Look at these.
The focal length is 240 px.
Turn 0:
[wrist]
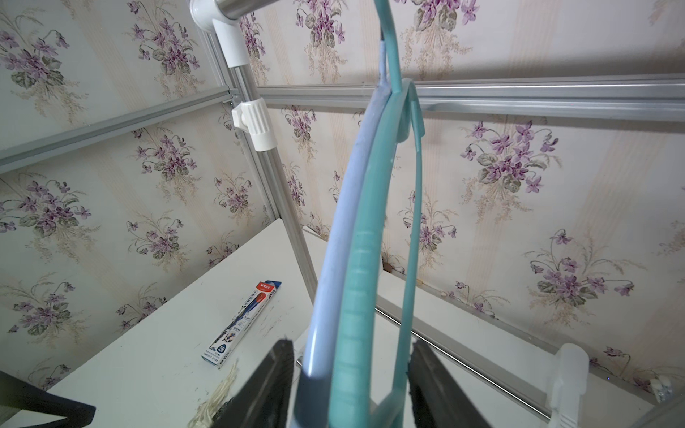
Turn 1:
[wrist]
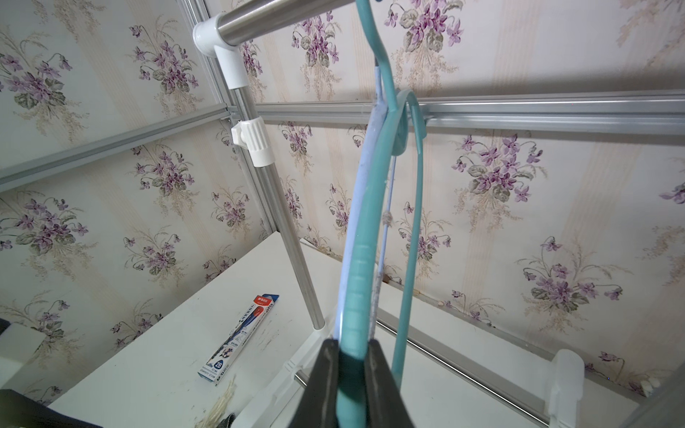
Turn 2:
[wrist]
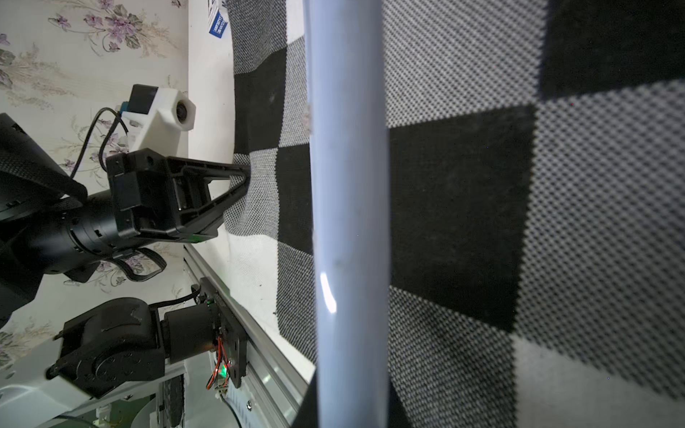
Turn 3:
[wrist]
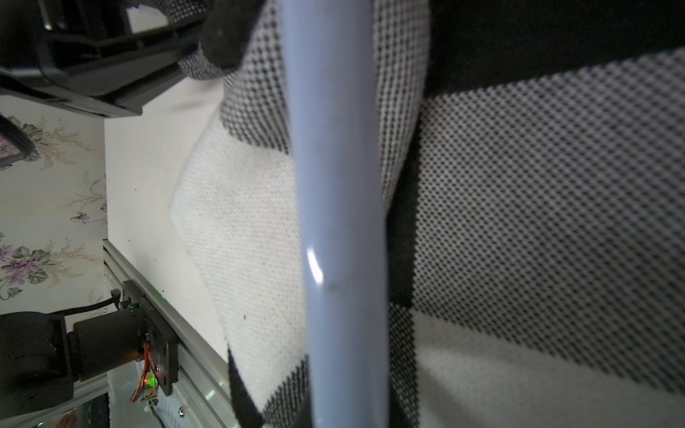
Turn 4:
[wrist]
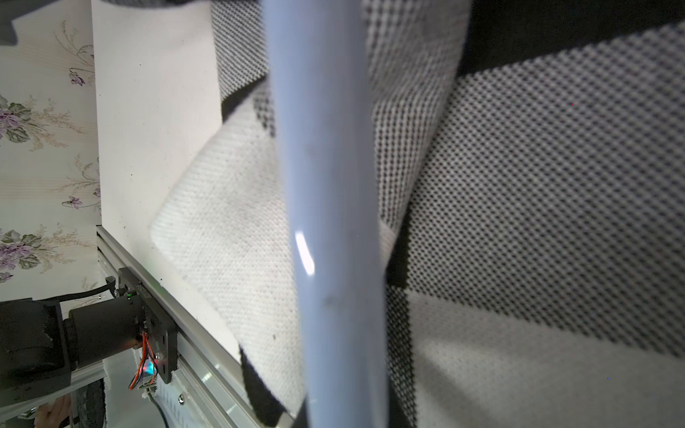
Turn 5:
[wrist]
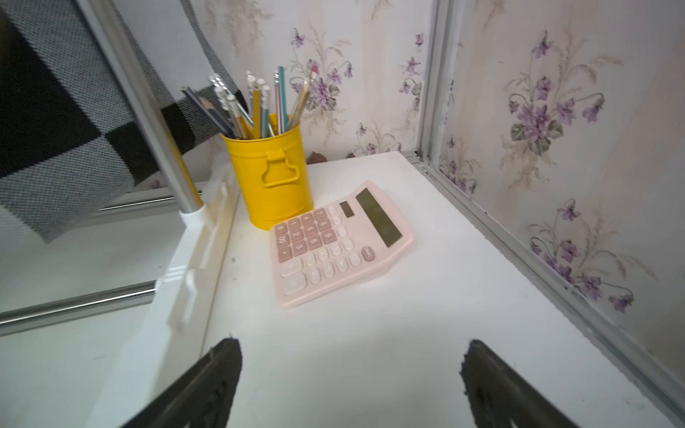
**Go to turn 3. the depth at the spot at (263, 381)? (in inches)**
roughly 2.9 inches

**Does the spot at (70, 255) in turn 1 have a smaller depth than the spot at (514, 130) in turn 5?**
no

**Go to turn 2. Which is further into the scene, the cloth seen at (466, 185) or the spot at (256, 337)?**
the spot at (256, 337)

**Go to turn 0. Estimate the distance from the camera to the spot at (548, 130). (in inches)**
roughly 11.9 inches

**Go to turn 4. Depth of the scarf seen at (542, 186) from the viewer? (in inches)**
roughly 2.3 inches

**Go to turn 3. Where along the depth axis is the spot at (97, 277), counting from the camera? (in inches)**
roughly 20.5 inches

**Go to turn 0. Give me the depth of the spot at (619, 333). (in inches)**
roughly 13.9 inches

